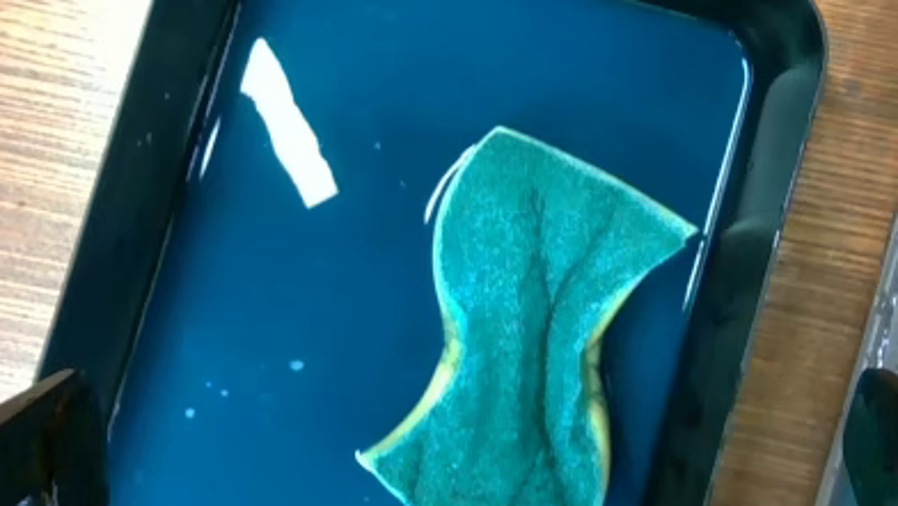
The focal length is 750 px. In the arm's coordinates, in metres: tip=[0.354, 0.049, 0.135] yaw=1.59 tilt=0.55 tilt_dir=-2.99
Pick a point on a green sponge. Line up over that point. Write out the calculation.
Green sponge: pixel (550, 234)
Where the gripper would land: (507, 306)
Gap right in the picture ≈ 0.012 m
Gap up in the picture ≈ 0.020 m
Picture right, in the arm's axes = (cos(yaw), sin(yaw)) = (cos(1.59), sin(1.59)) = (-0.019, 1.000)
Picture up, in the arm's axes = (-sin(yaw), cos(yaw)) = (-1.000, -0.019)
Move = gap right × picture right + gap up × picture up = 0.012 × (-0.019, 1.000) + 0.020 × (-1.000, -0.019) = (-0.020, 0.012) m
Goal = tip + move = (0.354, 0.049) + (-0.020, 0.012) = (0.334, 0.061) m
Length of the move = √((-0.020)² + 0.012²) = 0.023 m
Lined up already (within 0.02 m)? 0.023 ≥ 0.02, so no
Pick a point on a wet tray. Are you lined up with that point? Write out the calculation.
Wet tray: pixel (402, 21)
Where the gripper would land: (507, 306)
Gap right in the picture ≈ -0.036 m
Gap up in the picture ≈ 0.089 m
Picture right, in the arm's axes = (cos(yaw), sin(yaw)) = (cos(1.59), sin(1.59)) = (-0.019, 1.000)
Picture up, in the arm's axes = (-sin(yaw), cos(yaw)) = (-1.000, -0.019)
Move = gap right × picture right + gap up × picture up = -0.036 × (-0.019, 1.000) + 0.089 × (-1.000, -0.019) = (-0.088, -0.038) m
Goal = tip + move = (0.354, 0.049) + (-0.088, -0.038) = (0.266, 0.011) m
Length of the move = √((-0.088)² + (-0.038)²) = 0.096 m
Lined up (within 0.02 m)? 0.096 ≥ 0.02, so no
